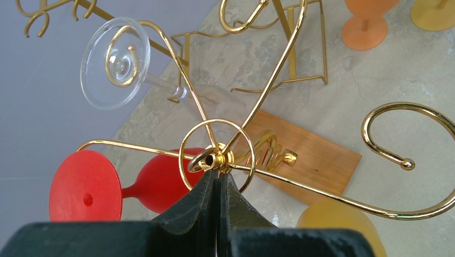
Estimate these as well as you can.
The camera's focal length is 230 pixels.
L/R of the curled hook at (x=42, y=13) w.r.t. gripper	left
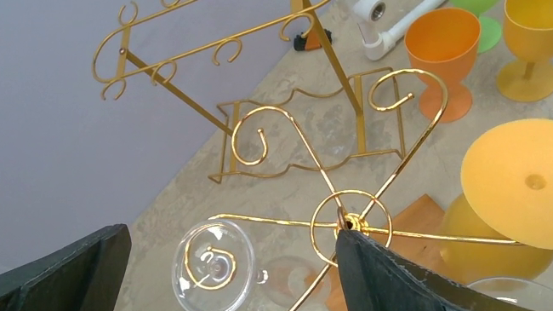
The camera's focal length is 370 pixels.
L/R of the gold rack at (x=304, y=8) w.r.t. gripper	right
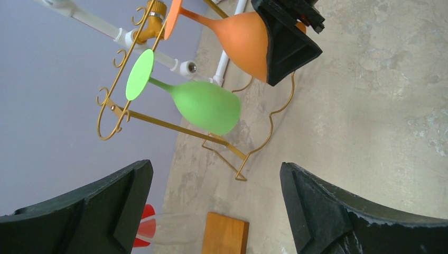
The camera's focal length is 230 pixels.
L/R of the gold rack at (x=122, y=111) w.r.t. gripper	left
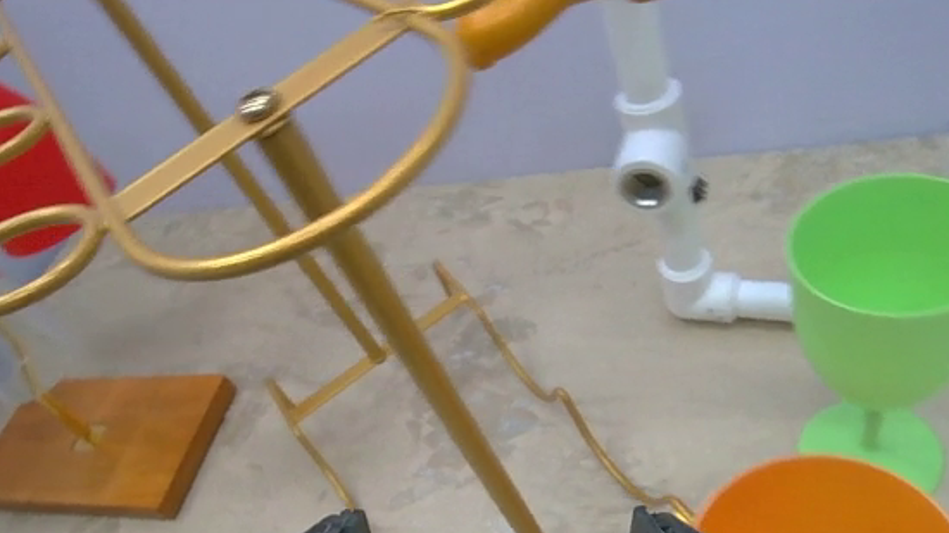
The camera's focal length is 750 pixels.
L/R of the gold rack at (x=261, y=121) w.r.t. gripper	left
